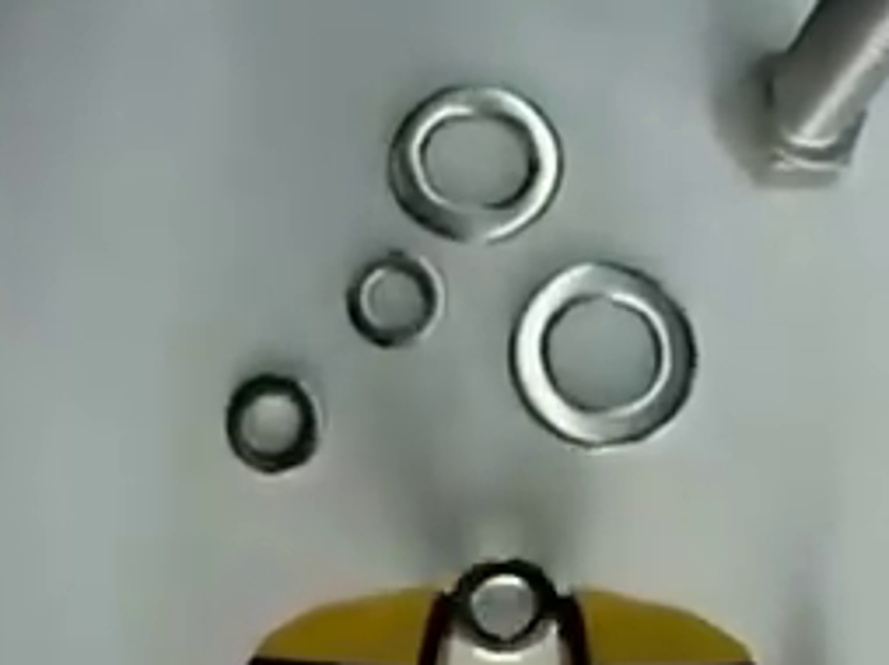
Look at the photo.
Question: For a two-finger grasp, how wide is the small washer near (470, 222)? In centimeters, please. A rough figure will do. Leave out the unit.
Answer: 4

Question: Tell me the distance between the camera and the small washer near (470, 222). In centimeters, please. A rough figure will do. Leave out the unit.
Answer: 15

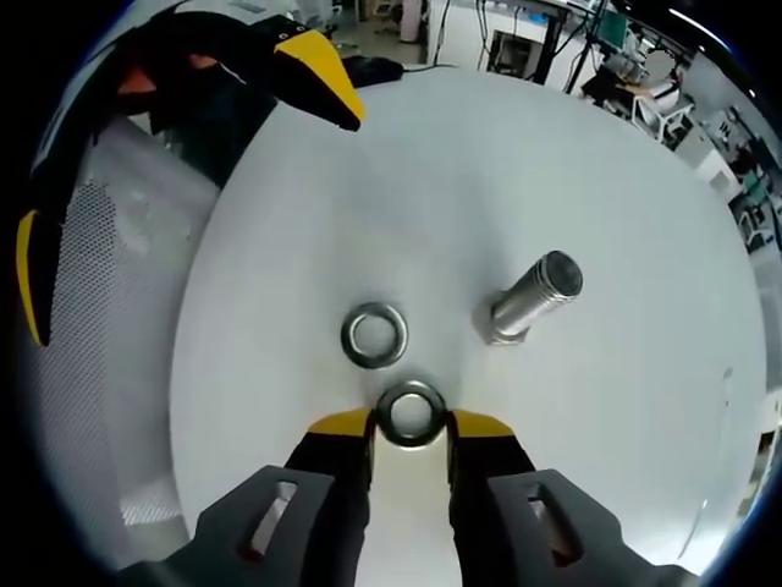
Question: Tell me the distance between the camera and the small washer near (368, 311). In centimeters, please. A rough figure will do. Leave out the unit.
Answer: 14

